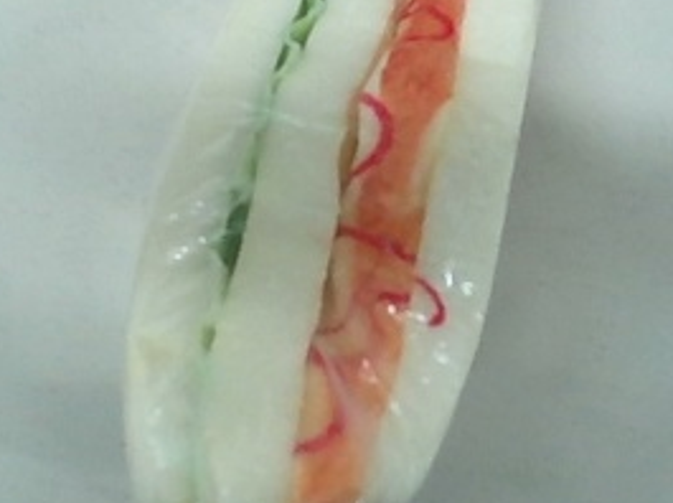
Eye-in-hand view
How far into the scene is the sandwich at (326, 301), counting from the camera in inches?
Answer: roughly 4.9 inches
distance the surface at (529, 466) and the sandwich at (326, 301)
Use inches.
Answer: roughly 5.7 inches
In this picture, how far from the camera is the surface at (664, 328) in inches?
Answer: roughly 9.3 inches
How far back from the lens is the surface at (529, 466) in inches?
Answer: roughly 9.9 inches
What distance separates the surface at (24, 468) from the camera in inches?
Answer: roughly 10.3 inches
